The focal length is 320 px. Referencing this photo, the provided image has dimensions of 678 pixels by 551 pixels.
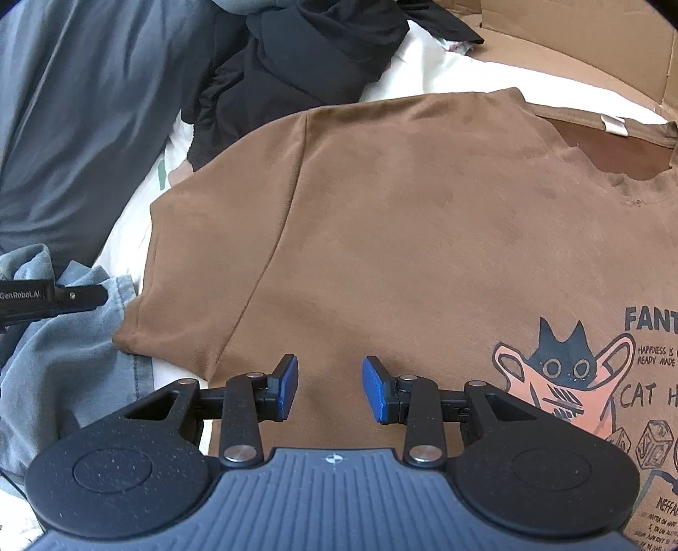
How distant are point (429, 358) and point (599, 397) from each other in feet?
0.35

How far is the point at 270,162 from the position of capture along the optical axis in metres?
0.24

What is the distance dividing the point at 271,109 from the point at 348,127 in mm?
79

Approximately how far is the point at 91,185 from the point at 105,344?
237mm

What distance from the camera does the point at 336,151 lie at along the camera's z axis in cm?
23.4

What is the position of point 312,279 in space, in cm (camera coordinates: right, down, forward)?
(-1.7, -0.6, 20.5)

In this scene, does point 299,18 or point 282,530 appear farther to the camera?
point 299,18

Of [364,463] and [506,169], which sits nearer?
[364,463]

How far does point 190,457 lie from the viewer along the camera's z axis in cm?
5.2

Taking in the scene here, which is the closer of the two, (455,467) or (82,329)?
(455,467)

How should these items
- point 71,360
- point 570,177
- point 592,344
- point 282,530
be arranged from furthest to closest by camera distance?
1. point 71,360
2. point 570,177
3. point 592,344
4. point 282,530

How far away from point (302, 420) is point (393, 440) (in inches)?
2.13

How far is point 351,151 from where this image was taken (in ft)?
0.76

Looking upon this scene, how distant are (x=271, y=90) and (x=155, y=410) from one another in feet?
0.94

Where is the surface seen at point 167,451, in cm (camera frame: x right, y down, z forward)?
(-3.6, 3.4, 5.2)

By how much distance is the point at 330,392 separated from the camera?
17.5 cm

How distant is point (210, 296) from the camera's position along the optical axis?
224 mm

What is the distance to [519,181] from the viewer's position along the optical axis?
0.614 ft

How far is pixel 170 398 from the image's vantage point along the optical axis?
77 mm

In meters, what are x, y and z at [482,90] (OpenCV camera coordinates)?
(0.135, -0.185, 0.230)

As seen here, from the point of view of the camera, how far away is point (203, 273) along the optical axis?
0.24 m

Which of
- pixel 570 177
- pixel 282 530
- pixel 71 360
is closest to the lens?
pixel 282 530

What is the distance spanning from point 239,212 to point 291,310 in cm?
9.9
